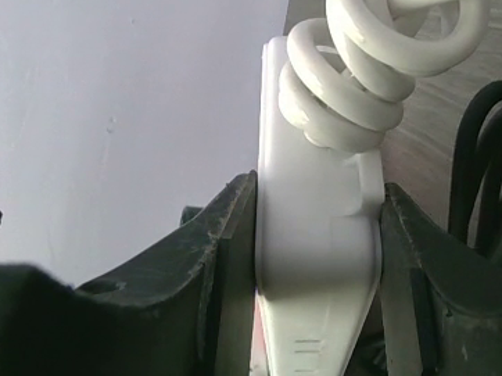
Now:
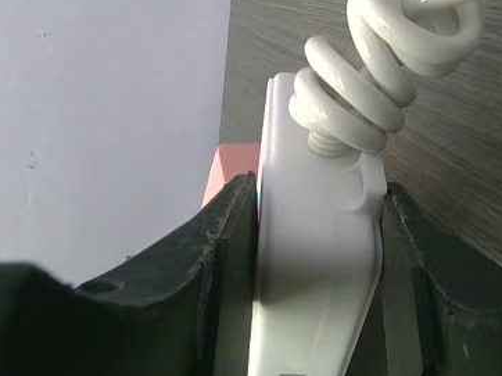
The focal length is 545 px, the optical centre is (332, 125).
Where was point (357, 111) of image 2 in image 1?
moved
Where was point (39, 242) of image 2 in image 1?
[107, 196]
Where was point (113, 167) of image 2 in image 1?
[175, 138]
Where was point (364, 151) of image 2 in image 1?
moved
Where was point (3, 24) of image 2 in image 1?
[101, 9]
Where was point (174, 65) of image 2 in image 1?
[234, 56]
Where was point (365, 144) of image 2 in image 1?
moved
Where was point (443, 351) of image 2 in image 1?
on the gripper
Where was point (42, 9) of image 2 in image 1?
out of view
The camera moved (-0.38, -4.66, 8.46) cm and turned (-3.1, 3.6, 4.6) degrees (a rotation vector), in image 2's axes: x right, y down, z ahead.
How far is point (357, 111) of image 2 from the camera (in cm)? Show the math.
Same point in image 1: it moved, so can't triangulate
Depth by eye ~ 12.5 cm
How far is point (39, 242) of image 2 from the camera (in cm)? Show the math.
Same point in image 1: (107, 196)
Lens distortion: small
Without the rotation = (107, 196) rotated by (3.1, -3.6, -4.6) degrees = (73, 187)
Disparity in y = 187 - 242 = -55 px
Pixels from centre = 187 - 125 = 62 px
Depth = (focal length * move down - pixels from centre * move ahead) / disparity = (545 * (-4.66) - 62 * 8.46) / (-55) = (-2539.7 - 524.52) / (-55) = -3064.22 / (-55) = 55.7 cm
